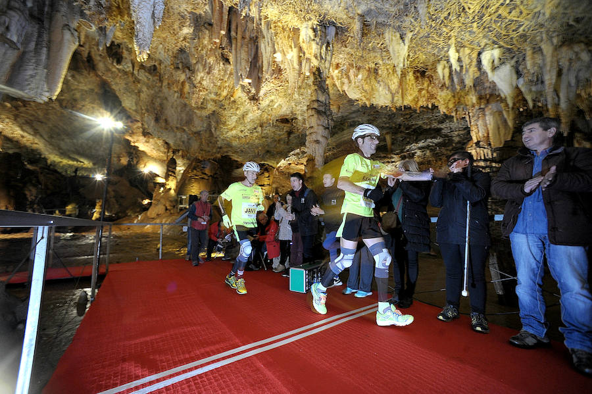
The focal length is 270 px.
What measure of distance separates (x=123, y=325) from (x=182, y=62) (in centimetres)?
892

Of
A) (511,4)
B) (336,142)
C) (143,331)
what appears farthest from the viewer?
(336,142)

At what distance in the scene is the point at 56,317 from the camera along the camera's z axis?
3895mm

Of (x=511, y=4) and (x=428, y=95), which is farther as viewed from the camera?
(x=428, y=95)

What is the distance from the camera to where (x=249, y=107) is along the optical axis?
36.4 feet

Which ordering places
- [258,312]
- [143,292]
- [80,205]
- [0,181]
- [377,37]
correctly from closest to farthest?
[258,312], [143,292], [377,37], [0,181], [80,205]

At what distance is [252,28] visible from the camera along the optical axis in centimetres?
703

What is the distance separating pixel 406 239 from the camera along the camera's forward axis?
360 cm

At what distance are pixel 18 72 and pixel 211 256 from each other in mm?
5910

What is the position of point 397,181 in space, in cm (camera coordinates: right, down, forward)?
(145, -22, 383)

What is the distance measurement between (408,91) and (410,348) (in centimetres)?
786

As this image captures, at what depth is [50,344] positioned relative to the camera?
3.05 metres

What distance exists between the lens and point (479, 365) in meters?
2.09

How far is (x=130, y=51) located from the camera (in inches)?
340

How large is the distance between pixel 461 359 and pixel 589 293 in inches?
44.1

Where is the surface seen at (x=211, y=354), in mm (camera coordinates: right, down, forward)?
(-698, 1298, 2225)

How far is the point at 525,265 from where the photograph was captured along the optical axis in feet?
8.13

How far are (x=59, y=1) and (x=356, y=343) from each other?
28.7ft

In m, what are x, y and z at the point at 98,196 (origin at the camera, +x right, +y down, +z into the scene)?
(-18.94, -0.06, 25.81)

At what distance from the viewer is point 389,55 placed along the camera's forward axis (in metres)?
7.05

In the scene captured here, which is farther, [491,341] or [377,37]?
[377,37]

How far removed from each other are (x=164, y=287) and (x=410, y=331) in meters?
3.79
